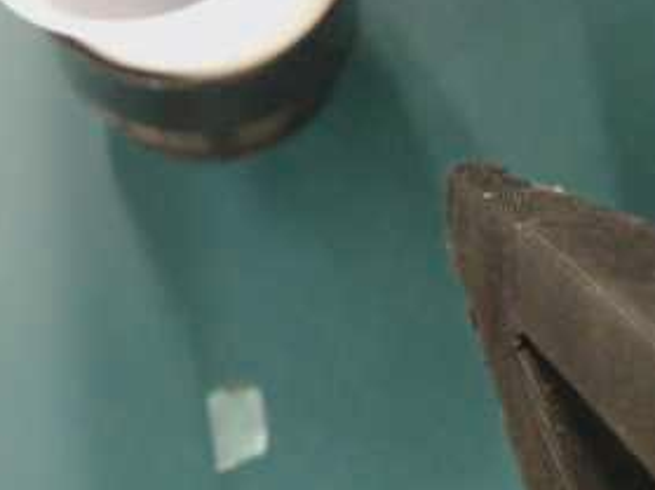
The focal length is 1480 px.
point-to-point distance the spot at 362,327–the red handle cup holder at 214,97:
68 mm
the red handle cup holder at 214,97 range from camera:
300 mm
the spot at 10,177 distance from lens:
346 mm
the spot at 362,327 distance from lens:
337 mm
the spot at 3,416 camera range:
332 mm
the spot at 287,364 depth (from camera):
334 mm
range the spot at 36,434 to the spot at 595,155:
144 mm
